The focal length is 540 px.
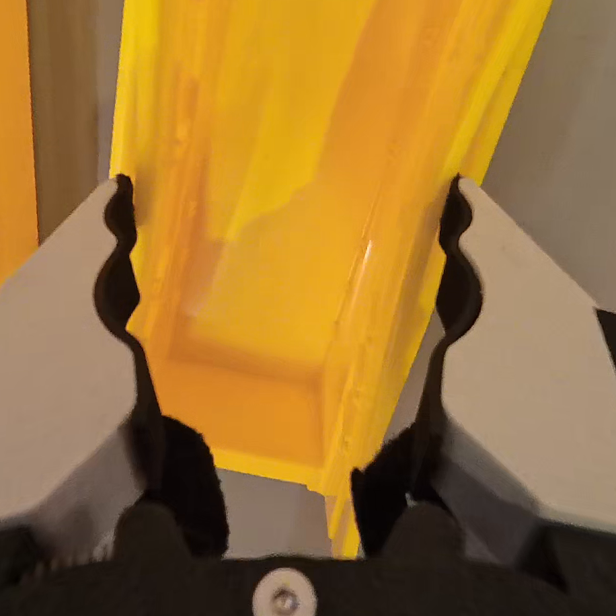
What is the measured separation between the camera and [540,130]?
0.246 meters

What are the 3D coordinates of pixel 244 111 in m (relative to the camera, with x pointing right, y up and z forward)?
(-0.026, 0.086, 0.220)

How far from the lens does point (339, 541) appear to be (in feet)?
0.746

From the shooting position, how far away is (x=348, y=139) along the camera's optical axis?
0.226 m

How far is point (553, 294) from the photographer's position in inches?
3.66

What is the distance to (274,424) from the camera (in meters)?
0.263

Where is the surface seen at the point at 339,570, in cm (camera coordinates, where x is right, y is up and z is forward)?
(0.3, -2.4, 5.6)

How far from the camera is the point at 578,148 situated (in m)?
0.250

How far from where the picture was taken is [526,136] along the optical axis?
0.247 metres

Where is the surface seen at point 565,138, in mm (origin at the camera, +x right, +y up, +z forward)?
(122, 82, 248)

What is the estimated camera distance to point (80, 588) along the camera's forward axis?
5.5 centimetres

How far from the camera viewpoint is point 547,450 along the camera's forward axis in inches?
2.80
